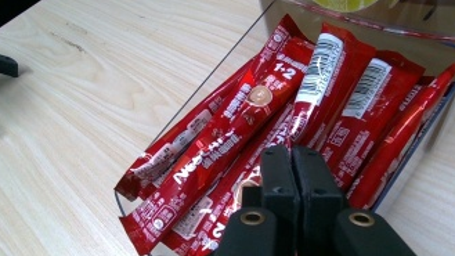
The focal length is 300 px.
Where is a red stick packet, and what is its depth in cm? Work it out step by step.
Pixel: (246, 110)
Endpoints: (131, 238), (306, 42)
Size in pixels = √((306 − 131)² + (238 − 42)²) = 263 px
Physical size ≈ 14.7 cm
Depth = focal length × physical size / size in pixels = 300 × 14.7 / 263 = 16.8 cm
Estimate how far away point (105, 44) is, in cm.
36.2
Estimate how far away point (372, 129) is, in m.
0.14
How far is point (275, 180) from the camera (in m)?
0.08
